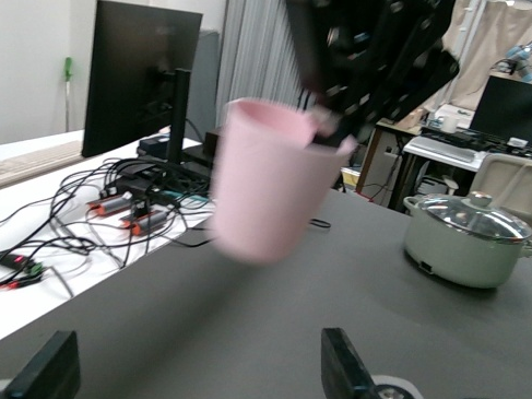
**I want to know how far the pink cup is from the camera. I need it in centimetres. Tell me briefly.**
26.6 centimetres.

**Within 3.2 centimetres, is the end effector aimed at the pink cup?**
No

